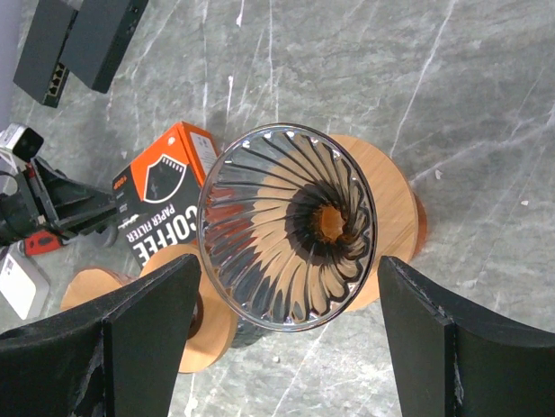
Hey, is the filter @ (287, 215) within 200mm of your fingertips right now? yes
